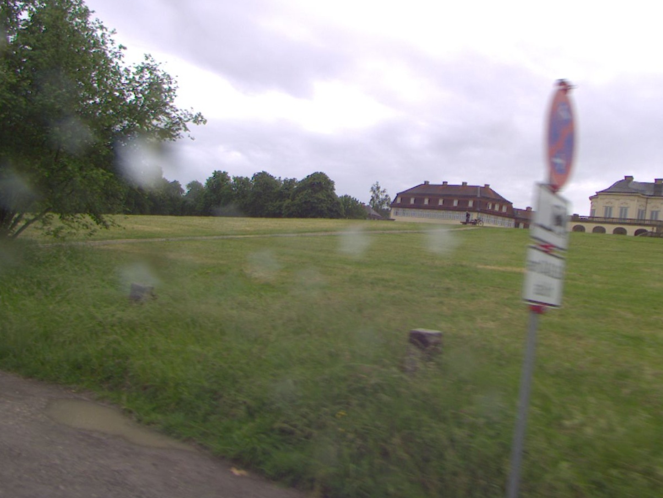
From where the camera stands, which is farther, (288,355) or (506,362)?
(288,355)

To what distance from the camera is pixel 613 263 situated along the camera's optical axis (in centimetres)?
2031

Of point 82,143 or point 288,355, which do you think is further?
point 82,143

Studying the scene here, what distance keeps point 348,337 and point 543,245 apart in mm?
3629

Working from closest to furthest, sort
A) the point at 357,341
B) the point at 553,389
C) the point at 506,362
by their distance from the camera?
the point at 553,389 → the point at 506,362 → the point at 357,341

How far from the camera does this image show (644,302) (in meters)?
10.4

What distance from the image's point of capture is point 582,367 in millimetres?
5513

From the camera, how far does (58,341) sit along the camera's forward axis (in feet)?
23.6

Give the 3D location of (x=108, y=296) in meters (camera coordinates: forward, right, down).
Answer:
(8.45, -3.29, 0.70)

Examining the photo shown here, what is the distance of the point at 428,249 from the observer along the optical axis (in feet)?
74.4

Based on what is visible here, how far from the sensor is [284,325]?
712 centimetres

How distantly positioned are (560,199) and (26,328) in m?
7.04

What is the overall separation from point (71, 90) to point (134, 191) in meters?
4.25

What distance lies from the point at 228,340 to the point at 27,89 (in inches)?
331

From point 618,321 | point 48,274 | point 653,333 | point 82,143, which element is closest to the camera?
point 653,333

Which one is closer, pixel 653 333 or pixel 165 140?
pixel 653 333

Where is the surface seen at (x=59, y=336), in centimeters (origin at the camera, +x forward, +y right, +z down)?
(769, -364, 115)

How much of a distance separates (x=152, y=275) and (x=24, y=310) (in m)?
2.43

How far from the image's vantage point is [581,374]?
5.50 m

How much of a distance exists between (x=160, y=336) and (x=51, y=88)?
700 cm

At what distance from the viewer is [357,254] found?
62.7 ft

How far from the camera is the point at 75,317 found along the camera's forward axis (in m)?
7.75

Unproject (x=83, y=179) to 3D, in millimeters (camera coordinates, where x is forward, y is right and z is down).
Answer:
(14034, -5985, -1596)
